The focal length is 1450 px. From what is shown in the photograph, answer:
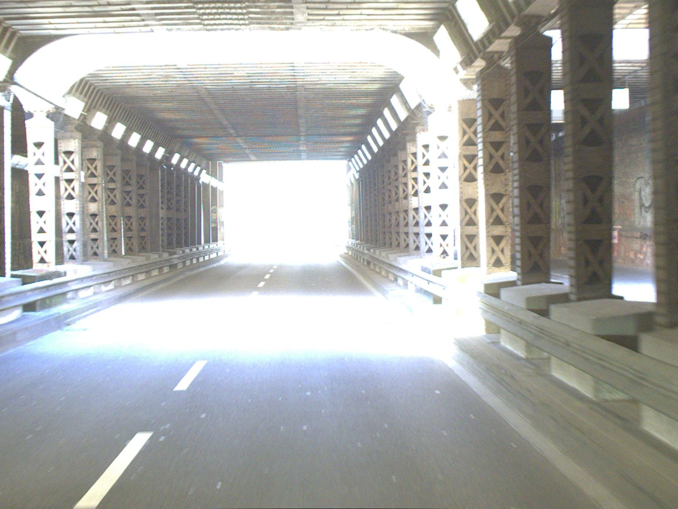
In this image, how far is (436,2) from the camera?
2087 cm

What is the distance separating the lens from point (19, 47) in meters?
23.1

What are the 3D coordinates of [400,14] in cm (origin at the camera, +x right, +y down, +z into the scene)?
(93, -362, 2209)

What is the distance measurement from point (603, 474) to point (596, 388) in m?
2.56

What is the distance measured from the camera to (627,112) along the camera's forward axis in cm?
1357

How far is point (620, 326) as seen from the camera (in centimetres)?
1107

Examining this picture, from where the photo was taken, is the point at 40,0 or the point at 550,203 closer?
the point at 550,203

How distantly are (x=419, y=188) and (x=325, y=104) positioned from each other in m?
3.39

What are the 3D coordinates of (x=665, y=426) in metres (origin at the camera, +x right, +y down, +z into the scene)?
(2.07, 1.09, 9.24)

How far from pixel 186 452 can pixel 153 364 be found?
7.25 m

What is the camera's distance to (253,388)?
46.6 feet

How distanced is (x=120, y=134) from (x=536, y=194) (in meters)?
21.0

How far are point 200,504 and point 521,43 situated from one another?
11710mm

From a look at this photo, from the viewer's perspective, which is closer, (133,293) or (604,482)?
(604,482)

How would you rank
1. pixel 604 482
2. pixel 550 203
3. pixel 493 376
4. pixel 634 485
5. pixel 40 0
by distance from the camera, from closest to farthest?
pixel 634 485
pixel 604 482
pixel 493 376
pixel 550 203
pixel 40 0

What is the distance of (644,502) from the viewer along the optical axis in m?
7.99

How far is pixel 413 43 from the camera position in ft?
92.8

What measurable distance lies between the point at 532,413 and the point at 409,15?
11244mm

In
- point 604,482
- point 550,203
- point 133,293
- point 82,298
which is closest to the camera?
point 604,482

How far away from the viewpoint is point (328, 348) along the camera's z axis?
18978mm

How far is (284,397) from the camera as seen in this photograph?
43.9 feet

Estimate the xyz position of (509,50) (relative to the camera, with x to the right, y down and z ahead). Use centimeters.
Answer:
(236, -279, 2001)

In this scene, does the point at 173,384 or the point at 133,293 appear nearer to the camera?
the point at 173,384
